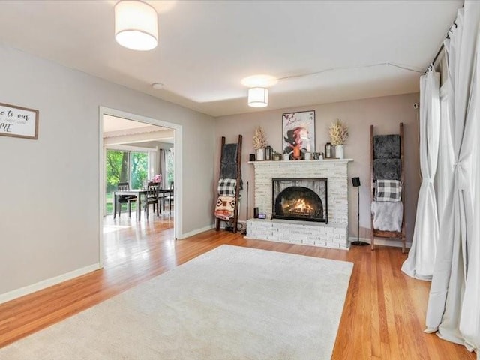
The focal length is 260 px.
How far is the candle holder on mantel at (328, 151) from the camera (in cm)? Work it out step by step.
Edge pixels: (328, 142), (328, 158)
True span ≈ 29.7 cm
Span in the image = 158 − 142 = 16 px
Distance = focal length × true span / span in the image = 260 × 29.7 / 16 = 482.6 cm
